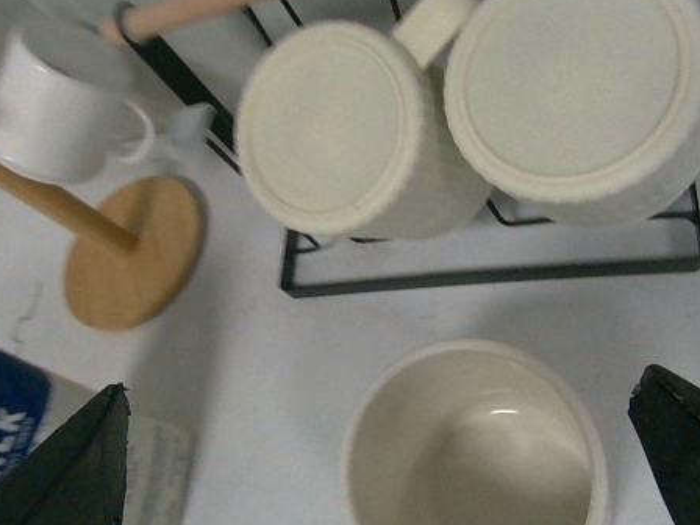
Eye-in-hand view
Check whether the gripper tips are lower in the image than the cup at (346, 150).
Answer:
Yes.
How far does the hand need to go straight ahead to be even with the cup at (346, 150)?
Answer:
Close to 0.121 m.
